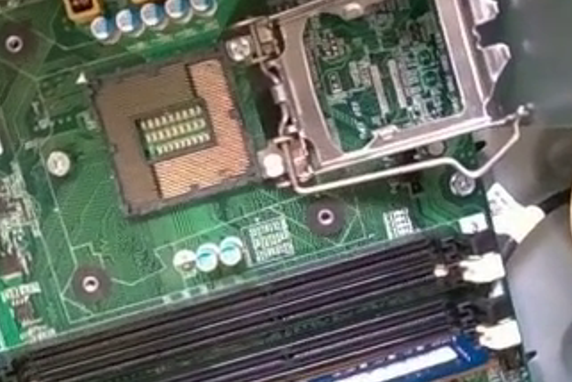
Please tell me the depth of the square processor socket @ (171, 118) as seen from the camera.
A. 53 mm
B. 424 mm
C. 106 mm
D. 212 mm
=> D. 212 mm
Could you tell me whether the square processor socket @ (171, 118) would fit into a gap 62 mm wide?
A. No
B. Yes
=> B. Yes
